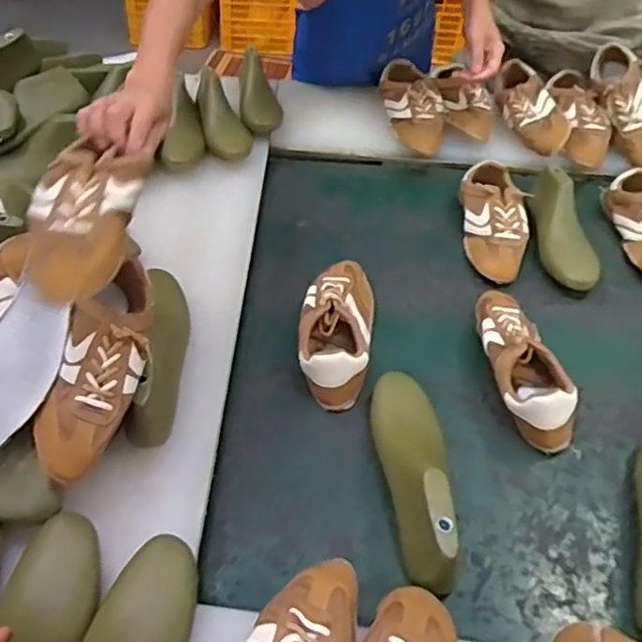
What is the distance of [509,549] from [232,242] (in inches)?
22.18

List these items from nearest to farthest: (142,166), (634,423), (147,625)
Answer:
(147,625) < (142,166) < (634,423)

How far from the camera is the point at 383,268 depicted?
1017 millimetres

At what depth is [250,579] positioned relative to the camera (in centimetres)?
68.3

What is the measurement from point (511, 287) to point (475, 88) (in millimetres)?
436

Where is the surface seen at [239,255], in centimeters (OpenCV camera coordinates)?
(-13.0, -10.4, 95.9)

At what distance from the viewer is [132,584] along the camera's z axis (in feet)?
1.927

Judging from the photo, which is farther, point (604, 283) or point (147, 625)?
point (604, 283)

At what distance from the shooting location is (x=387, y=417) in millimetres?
812

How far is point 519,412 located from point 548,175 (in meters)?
0.489

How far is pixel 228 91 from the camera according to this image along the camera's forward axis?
1.132 metres

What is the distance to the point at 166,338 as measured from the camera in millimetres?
800

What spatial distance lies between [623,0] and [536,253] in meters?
0.578

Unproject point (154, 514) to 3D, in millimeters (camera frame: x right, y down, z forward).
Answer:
(-181, 208, 673)

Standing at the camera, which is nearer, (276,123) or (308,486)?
(308,486)

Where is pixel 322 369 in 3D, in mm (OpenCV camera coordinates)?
(0, 61, 805)

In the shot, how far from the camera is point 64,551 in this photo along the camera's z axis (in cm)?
59.9

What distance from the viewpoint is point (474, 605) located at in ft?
2.301

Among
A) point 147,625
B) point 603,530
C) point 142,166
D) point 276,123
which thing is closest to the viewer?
point 147,625

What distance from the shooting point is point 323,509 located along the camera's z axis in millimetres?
749

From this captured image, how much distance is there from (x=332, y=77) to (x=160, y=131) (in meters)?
0.725

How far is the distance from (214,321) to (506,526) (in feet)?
1.438

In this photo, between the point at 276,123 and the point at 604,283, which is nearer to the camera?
the point at 604,283
